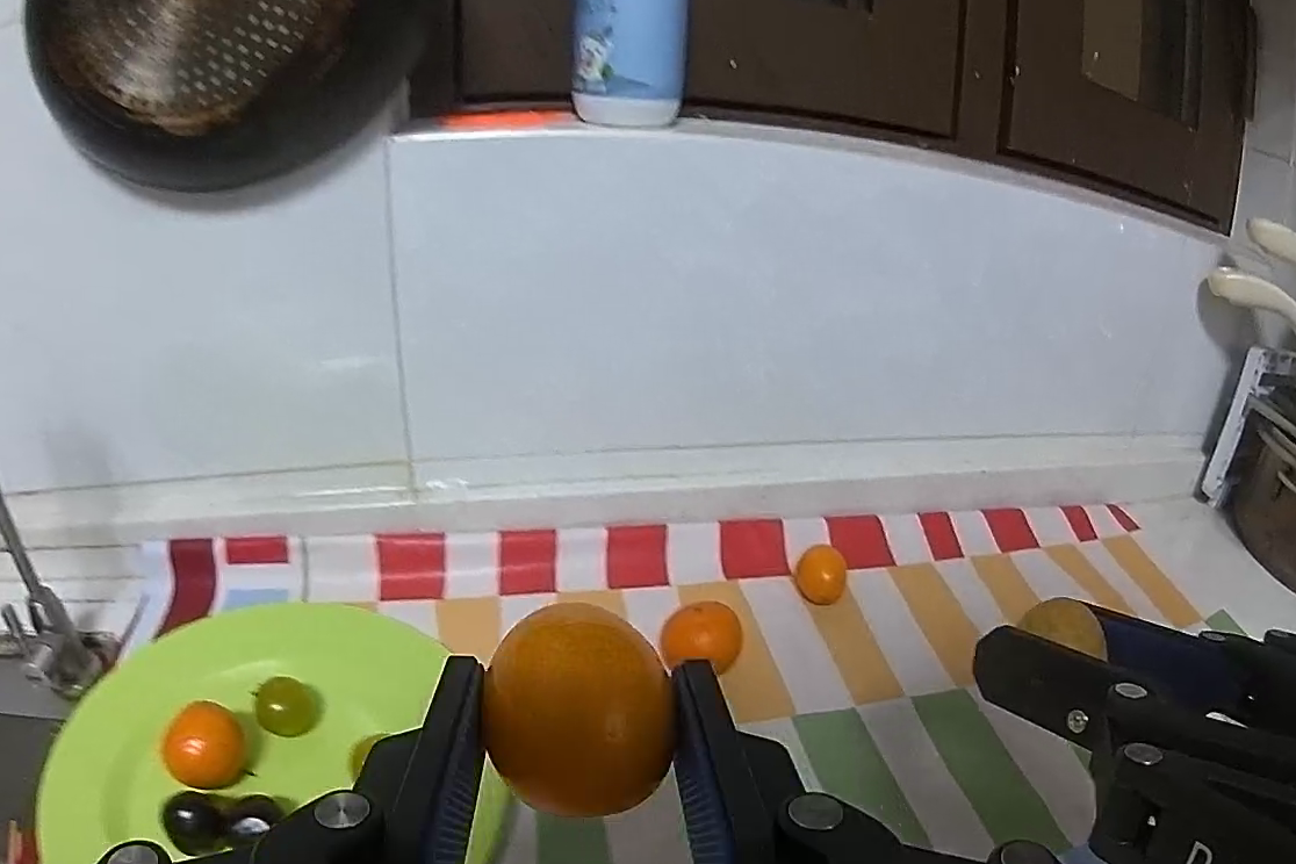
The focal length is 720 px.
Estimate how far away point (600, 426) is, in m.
0.42
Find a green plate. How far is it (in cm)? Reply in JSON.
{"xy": [375, 670], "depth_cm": 33.5}
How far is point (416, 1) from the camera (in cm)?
26.4
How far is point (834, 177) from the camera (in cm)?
35.2
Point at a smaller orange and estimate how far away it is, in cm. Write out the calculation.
Location: (704, 628)
Opposite edges: (661, 632), (743, 638)
Span in the image = √((743 − 661)² + (638 − 632)²) = 82 px
Physical span ≈ 4.2 cm
Depth = focal length × physical span ÷ span in the image = 720 × 4.2 ÷ 82 = 36.9 cm
